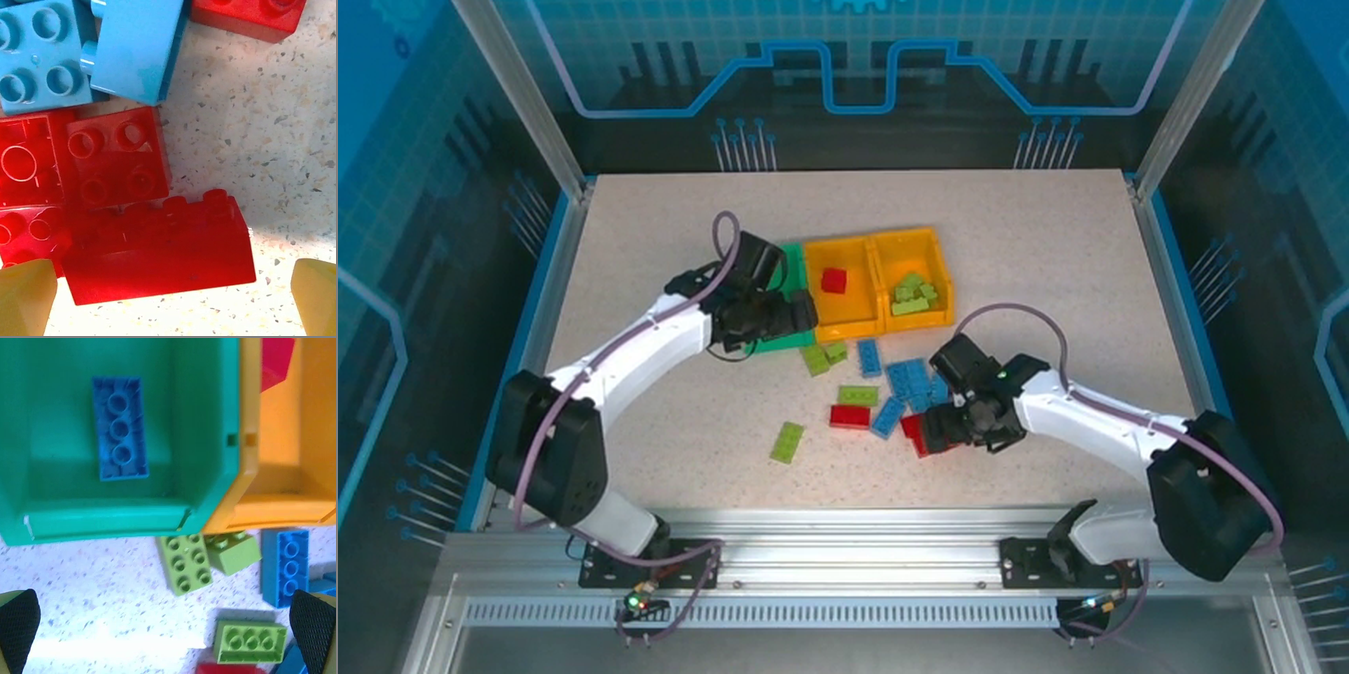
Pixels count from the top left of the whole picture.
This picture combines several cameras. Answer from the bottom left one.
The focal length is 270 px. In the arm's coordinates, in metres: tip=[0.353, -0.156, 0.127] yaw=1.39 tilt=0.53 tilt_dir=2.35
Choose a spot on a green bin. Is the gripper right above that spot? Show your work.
Green bin: at (0, 478)
Where the gripper would land: (115, 545)
Offset right in the image ≈ -0.059 m
Offset up in the image ≈ 0.045 m
Image right, in the arm's axes = (cos(yaw), sin(yaw)) = (cos(1.39), sin(1.39)) = (0.180, 0.984)
Image up, in the arm's axes = (-sin(yaw), cos(yaw)) = (-0.984, 0.180)
Move = offset right · image right + offset up · image up = -0.059 · (0.180, 0.984) + 0.045 · (-0.984, 0.180) = (-0.055, -0.050) m
Goal = tip + move = (0.353, -0.156) + (-0.055, -0.050) = (0.298, -0.206) m
Distance to move = √((-0.055)² + (-0.050)²) = 0.074 m
Lined up (within 0.02 m)? 0.074 ≥ 0.02, so no
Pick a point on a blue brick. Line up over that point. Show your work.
Blue brick: at (285, 565)
Where the gripper would land: (115, 545)
Offset right in the image ≈ 0.134 m
Offset up in the image ≈ -0.019 m
Image right, in the arm's axes = (cos(yaw), sin(yaw)) = (cos(1.39), sin(1.39)) = (0.180, 0.984)
Image up, in the arm's axes = (-sin(yaw), cos(yaw)) = (-0.984, 0.180)
Move = offset right · image right + offset up · image up = 0.134 · (0.180, 0.984) + (-0.019) · (-0.984, 0.180) = (0.043, 0.128) m
Goal = tip + move = (0.353, -0.156) + (0.043, 0.128) = (0.396, -0.028) m
Distance to move = √(0.043² + 0.128²) = 0.135 m
Lined up before moving (within 0.02 m)? 0.135 ≥ 0.02, so no
